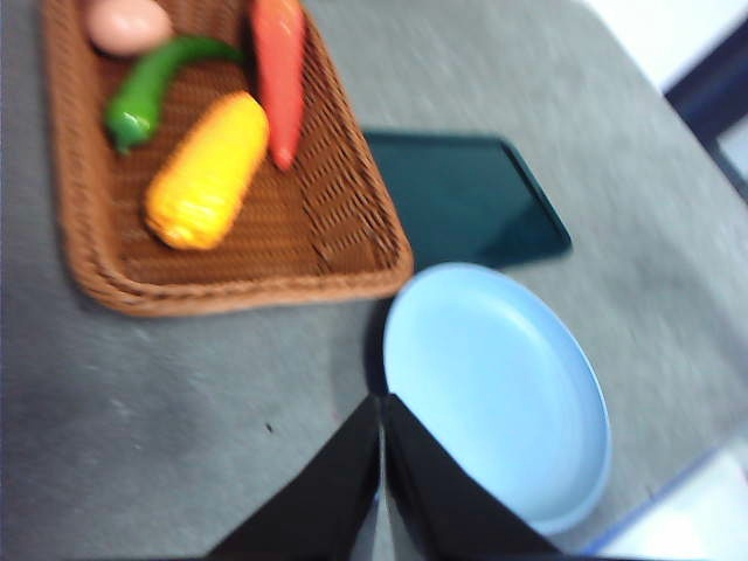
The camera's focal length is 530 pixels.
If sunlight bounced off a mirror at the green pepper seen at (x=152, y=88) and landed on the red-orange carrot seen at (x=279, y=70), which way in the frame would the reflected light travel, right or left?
right
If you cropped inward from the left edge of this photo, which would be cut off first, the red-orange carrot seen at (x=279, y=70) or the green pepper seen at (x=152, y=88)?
the green pepper
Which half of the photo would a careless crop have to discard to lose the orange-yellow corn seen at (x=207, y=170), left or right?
left
